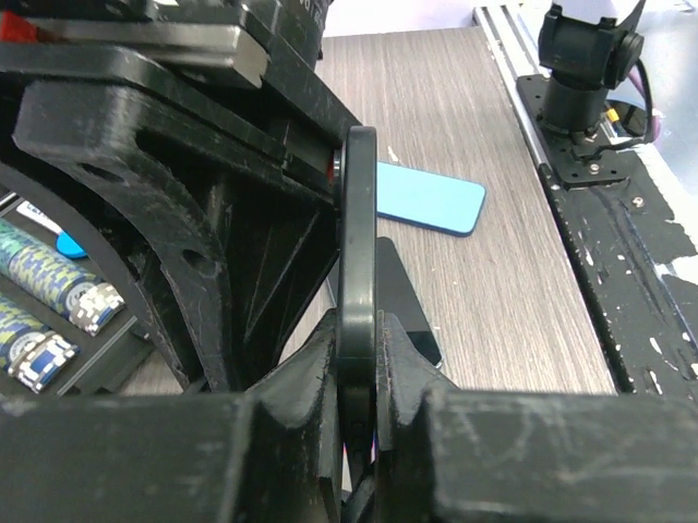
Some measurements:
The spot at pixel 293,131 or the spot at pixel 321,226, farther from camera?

The spot at pixel 321,226.

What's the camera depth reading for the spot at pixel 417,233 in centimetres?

46.2 cm.

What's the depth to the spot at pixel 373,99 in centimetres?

60.6 cm.

